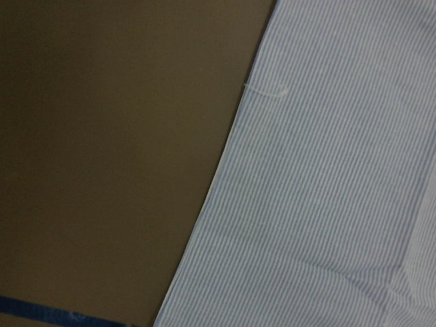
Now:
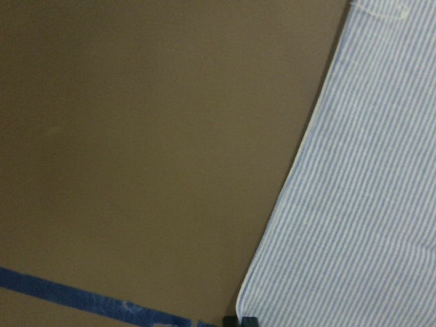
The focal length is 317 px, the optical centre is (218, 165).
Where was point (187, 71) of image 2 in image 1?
[124, 130]
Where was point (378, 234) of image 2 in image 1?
[269, 253]
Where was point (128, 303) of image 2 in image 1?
[74, 313]
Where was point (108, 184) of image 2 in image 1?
[59, 217]
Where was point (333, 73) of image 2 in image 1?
[235, 133]
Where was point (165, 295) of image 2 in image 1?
[104, 305]
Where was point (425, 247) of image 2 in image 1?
[305, 261]
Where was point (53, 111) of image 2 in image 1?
[14, 159]
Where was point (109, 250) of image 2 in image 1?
[59, 271]
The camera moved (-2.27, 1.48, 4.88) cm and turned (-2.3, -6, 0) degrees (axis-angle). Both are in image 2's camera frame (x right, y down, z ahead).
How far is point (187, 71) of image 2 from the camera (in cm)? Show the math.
In image 1: (124, 130)
Lens distortion: small
Corrected for the turn = (124, 130) rotated by (2.3, 6, 0) degrees = (159, 118)
Shift in y = 118 - 71 = 47 px
Pixels from centre = 118 - 165 = -47 px
Depth = (focal length * move down - pixels from centre * move ahead) / shift = (317 * 1.48 - (-47) * 4.88) / 47 = (469.16 - (-229.36)) / 47 = 698.52 / 47 = 14.9 cm
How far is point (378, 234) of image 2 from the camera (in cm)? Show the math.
In image 1: (269, 253)
Lens distortion: small
Corrected for the turn = (269, 253) rotated by (2.3, 6, 0) degrees = (303, 241)
Shift in x = 303 - 378 = -75 px
Pixels from centre = 303 - 218 = 85 px
Depth = (focal length * move right - pixels from centre * move ahead) / shift = (317 * (-2.27) - 85 * 4.88) / (-75) = (-719.59 - 414.8) / (-75) = -1134.39 / (-75) = 15.1 cm
